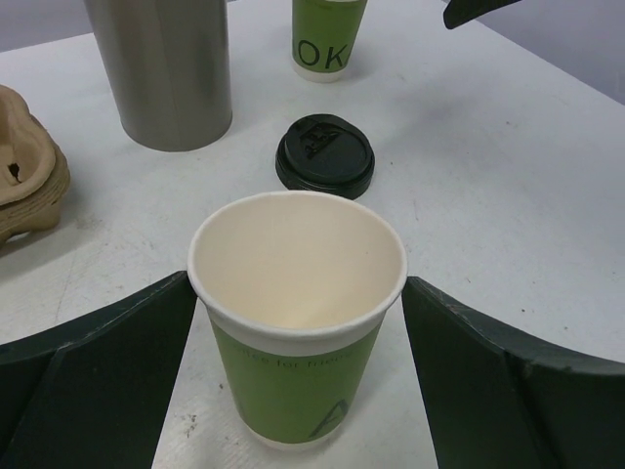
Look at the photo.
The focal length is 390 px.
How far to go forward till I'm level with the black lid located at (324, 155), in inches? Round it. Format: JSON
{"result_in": 7}
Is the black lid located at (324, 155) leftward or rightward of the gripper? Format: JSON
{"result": "right"}
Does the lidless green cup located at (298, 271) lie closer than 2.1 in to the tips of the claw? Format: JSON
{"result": true}
